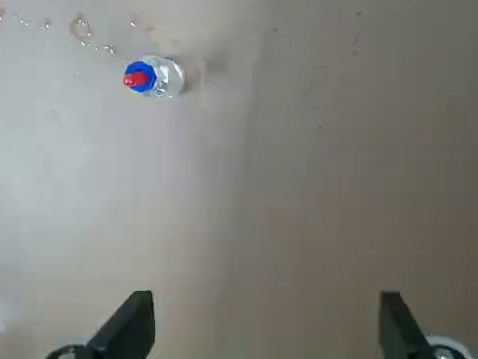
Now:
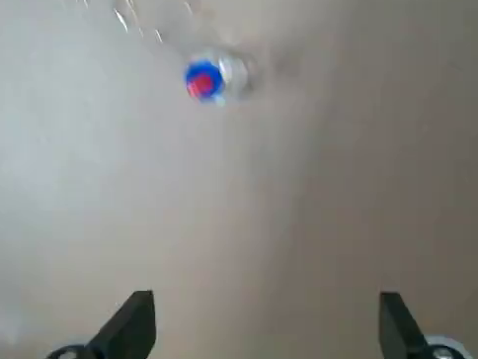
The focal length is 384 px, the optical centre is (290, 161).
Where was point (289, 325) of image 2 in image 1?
[244, 295]
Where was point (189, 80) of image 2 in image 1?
[125, 77]
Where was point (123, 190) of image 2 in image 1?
[89, 184]
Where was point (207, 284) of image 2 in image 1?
[168, 262]
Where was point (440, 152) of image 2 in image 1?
[353, 128]
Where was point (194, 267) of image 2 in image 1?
[155, 248]
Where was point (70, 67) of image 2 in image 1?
[38, 82]
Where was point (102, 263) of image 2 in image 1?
[74, 251]
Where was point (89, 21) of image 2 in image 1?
[51, 42]
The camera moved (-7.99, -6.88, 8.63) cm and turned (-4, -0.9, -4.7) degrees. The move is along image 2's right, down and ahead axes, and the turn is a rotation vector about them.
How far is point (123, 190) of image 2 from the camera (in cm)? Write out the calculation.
In image 1: (89, 184)
Lens distortion: small
Without the rotation = (89, 184) rotated by (4, 0.9, 4.7) degrees = (97, 141)
Shift in y = 141 - 190 = -49 px
Pixels from centre = 141 - 161 = -20 px
Depth = (focal length · move down - pixels from centre · move ahead) / shift = (384 · (-6.88) - (-20) · 8.63) / (-49) = (-2641.92 - (-172.6)) / (-49) = -2469.32 / (-49) = 50.4 cm
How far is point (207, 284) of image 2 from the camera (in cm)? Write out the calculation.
In image 1: (168, 262)
Lens distortion: small
Without the rotation = (168, 262) rotated by (4, 0.9, 4.7) degrees = (170, 224)
Shift in y = 224 - 284 = -60 px
Pixels from centre = 224 - 161 = 63 px
Depth = (focal length · move down - pixels from centre · move ahead) / shift = (384 · (-6.88) - 63 · 8.63) / (-60) = (-2641.92 - 543.69) / (-60) = -3185.61 / (-60) = 53.1 cm
